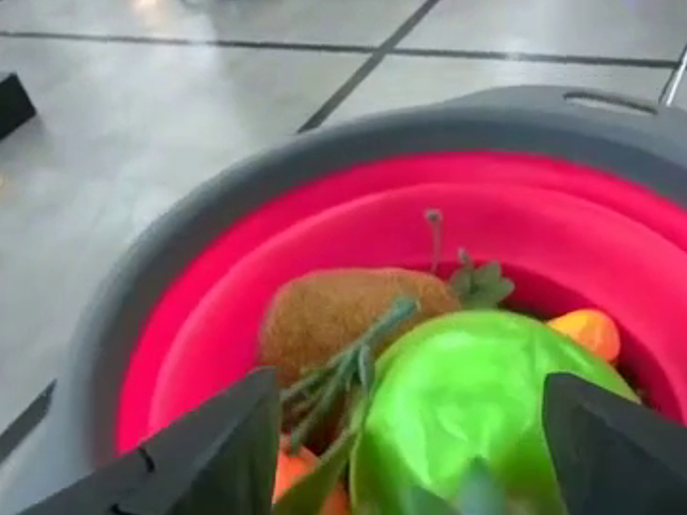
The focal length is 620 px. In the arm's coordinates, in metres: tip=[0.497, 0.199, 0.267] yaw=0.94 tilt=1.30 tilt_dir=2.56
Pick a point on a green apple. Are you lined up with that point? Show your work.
Green apple: pixel (485, 414)
Where the gripper would land if lowered straight down: (427, 492)
Offset right in the image ≈ 0.014 m
Offset up in the image ≈ 0.015 m
Image right, in the arm's axes = (cos(yaw), sin(yaw)) = (cos(0.94), sin(0.94)) = (0.590, 0.808)
Image up, in the arm's axes = (-sin(yaw), cos(yaw)) = (-0.808, 0.590)
Move = offset right × image right + offset up × image up = 0.014 × (0.590, 0.808) + 0.015 × (-0.808, 0.590) = (-0.004, 0.020) m
New position = tip + move = (0.497, 0.199) + (-0.004, 0.020) = (0.493, 0.219) m
Distance to move = √((-0.004)² + 0.020²) = 0.02040 m
Lined up (within 0.02 m)? 0.02040 ≥ 0.02, so no
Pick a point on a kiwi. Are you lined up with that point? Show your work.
Kiwi: pixel (343, 320)
Where the gripper would land if lowered straight down: (427, 492)
Offset right in the image ≈ -0.020 m
Offset up in the image ≈ 0.072 m
Image right, in the arm's axes = (cos(yaw), sin(yaw)) = (cos(0.94), sin(0.94)) = (0.590, 0.808)
Image up, in the arm's axes = (-sin(yaw), cos(yaw)) = (-0.808, 0.590)
Move = offset right × image right + offset up × image up = -0.020 × (0.590, 0.808) + 0.072 × (-0.808, 0.590) = (-0.070, 0.026) m
New position = tip + move = (0.497, 0.199) + (-0.070, 0.026) = (0.427, 0.225) m
Distance to move = √((-0.070)² + 0.026²) = 0.075 m
Lined up (within 0.02 m)? 0.075 ≥ 0.02, so no
